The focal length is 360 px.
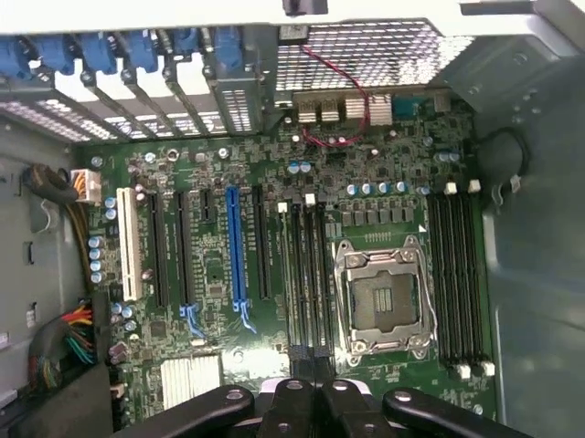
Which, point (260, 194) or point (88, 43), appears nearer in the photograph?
point (88, 43)

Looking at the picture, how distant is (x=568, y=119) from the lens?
8.31 inches

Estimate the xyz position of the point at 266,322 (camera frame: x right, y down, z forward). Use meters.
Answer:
(-0.021, 0.081, 0.292)

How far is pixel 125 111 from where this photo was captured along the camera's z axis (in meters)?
0.223

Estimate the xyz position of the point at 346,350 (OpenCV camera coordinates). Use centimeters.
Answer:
(4.5, 10.4, 29.3)

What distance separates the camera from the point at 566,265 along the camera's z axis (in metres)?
0.224

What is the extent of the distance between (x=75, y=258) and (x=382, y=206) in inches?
9.70

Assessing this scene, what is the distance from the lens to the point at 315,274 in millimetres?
293

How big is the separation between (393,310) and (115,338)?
0.225m

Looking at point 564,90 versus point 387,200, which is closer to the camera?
point 564,90

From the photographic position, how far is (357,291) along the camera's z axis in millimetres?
294

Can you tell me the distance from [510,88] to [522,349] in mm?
189

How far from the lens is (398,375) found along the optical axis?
29.7 cm

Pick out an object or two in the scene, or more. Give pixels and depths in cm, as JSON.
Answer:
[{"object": "processor socket", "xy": [385, 296], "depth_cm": 29.5}]

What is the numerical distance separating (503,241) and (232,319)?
0.226 meters

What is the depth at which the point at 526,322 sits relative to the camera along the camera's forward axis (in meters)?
0.262

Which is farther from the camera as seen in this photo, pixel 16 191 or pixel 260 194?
pixel 260 194

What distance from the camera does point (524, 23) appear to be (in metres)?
0.169
